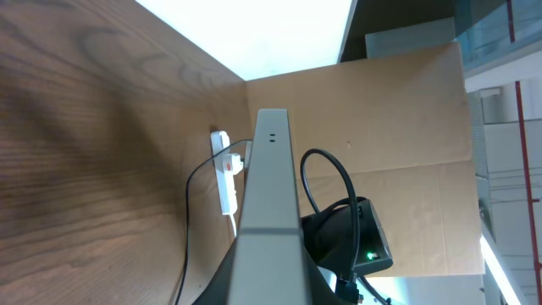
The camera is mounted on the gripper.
Query: How far does the camera sit from the surface at (107, 83) (cm)?
Result: 35.9
Query: Would you say the surface at (131, 71) lies more than 100 cm from where the camera is? True or false?
Result: False.
Query: Report the depth value at the surface at (509, 141). (Unit: cm)
Result: 259.8
Query: Tell me the distance between the surface at (202, 251) and the surface at (176, 172). (Unit: cm)
Result: 17.8
Query: What's the range from the camera to the surface at (461, 63) (cm)?
Result: 93.5
Query: What's the depth of the surface at (176, 172) in this frame (cm)?
Result: 50.2
Query: In terms of depth, which comes first from the camera: the surface at (81, 212) or the surface at (202, 251)?
Result: surface at (81, 212)
